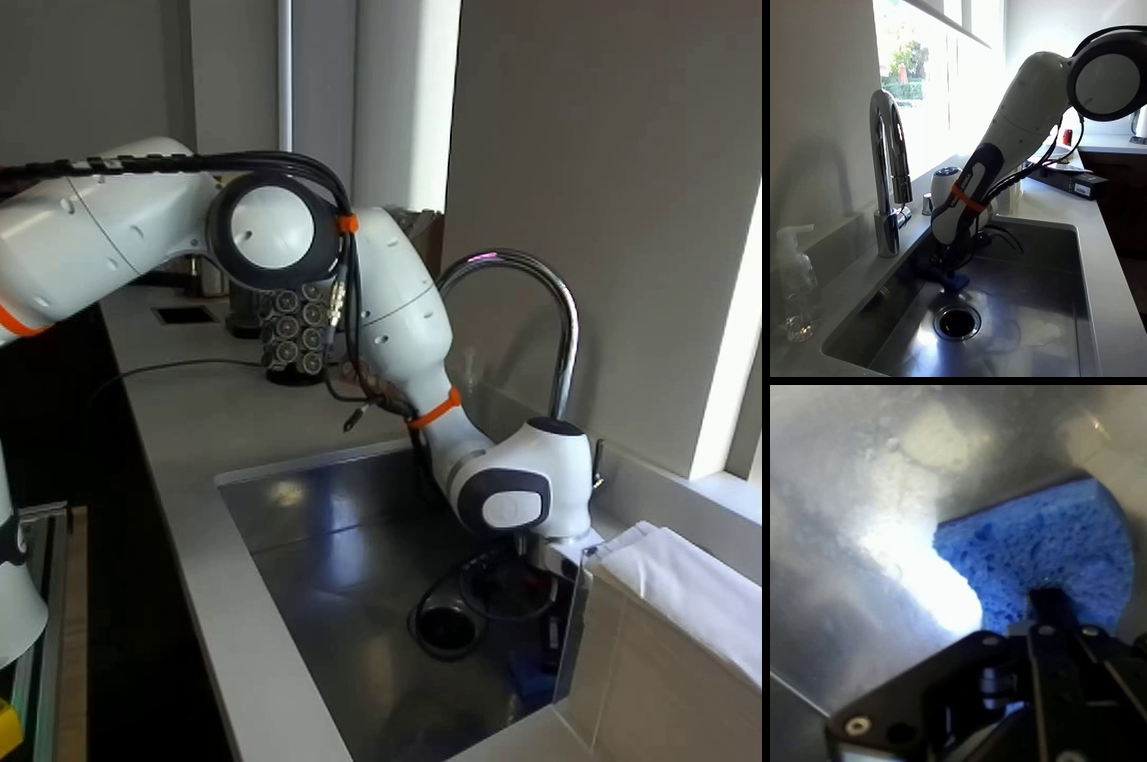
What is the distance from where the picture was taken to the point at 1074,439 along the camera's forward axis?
14.6 cm

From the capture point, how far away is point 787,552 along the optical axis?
17.6cm

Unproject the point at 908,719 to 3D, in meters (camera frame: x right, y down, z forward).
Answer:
(-0.011, 0.033, 0.089)

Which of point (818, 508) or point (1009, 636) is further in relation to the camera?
point (818, 508)

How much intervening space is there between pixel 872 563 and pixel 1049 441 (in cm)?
9.0

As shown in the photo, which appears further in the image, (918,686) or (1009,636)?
(1009,636)

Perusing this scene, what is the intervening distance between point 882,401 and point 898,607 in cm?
8.9

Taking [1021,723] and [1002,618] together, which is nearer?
[1021,723]

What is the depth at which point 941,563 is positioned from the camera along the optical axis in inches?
6.81

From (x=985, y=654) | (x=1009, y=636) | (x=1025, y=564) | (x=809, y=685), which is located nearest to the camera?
(x=985, y=654)

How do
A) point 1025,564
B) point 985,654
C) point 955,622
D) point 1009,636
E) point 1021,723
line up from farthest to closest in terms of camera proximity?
1. point 955,622
2. point 1025,564
3. point 1009,636
4. point 985,654
5. point 1021,723

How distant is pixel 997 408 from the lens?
0.143m

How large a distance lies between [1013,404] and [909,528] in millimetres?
63

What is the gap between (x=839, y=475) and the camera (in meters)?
0.159

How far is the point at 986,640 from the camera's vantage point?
11.9cm

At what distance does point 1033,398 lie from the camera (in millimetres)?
141

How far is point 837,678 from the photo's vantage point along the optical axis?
0.207 metres

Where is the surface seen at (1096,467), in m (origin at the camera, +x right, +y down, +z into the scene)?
(0.053, -0.041, 0.150)

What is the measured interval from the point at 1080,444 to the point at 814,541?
0.117 meters

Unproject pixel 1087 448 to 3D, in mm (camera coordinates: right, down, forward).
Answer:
(49, -48, 147)

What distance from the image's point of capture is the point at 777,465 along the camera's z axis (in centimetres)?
15.9

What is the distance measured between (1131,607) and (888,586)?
11.1 cm
